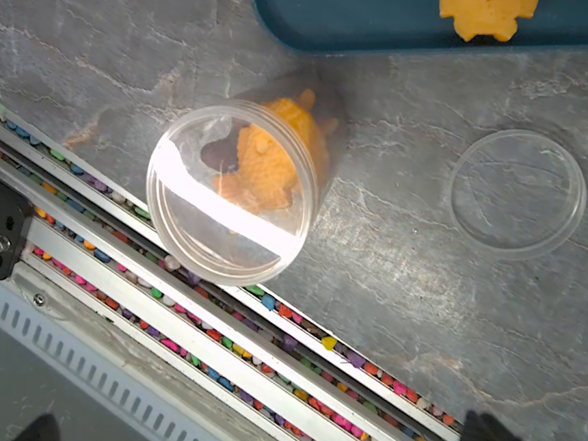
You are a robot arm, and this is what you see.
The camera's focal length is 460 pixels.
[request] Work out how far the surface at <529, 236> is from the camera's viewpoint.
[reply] around 26.7 cm
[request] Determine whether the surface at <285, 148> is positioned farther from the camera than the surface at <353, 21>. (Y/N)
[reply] N
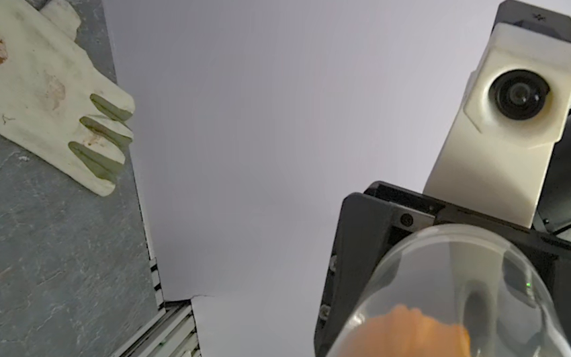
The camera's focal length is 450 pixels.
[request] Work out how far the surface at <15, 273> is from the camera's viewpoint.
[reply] around 51.6 cm
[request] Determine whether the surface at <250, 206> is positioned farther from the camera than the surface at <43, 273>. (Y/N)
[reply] Y
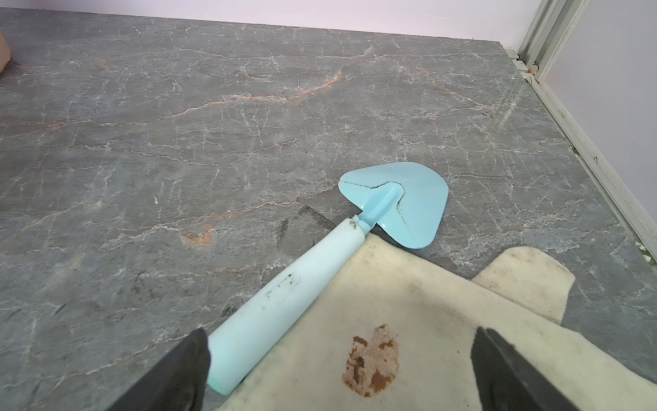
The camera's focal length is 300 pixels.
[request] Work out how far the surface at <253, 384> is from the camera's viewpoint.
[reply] around 15.2 cm
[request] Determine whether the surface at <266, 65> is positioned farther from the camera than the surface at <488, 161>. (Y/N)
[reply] Y
